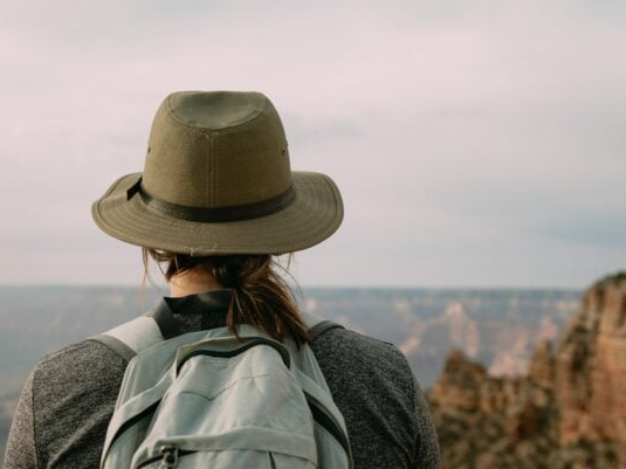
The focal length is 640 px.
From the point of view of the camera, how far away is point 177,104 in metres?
1.94

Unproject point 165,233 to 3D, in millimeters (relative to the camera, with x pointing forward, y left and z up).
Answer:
(1759, 419, 3)

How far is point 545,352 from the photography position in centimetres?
3790

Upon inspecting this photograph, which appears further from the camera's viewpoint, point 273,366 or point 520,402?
point 520,402

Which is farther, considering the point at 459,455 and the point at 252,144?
the point at 459,455

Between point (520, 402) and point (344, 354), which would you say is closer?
point (344, 354)

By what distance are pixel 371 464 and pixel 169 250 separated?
0.81 metres

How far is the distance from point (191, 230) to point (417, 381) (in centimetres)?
78

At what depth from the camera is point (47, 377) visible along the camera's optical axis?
62.7 inches

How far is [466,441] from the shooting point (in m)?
33.0

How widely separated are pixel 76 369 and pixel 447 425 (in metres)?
35.2

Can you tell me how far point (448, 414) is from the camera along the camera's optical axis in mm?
35778

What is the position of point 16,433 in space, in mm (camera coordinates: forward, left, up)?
(1640, 821, -552)

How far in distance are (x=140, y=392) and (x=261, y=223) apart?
58 centimetres

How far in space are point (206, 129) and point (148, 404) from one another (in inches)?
30.7

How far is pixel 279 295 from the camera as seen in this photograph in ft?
5.85

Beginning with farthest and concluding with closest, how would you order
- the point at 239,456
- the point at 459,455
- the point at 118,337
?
the point at 459,455, the point at 118,337, the point at 239,456

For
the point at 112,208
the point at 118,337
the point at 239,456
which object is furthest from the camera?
the point at 112,208

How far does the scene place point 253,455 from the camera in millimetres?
1408

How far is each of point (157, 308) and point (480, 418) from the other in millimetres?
36120

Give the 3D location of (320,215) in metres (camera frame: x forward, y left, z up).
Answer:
(1.98, -0.01, 0.06)

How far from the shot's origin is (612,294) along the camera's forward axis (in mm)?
27788

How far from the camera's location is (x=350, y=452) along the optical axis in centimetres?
163
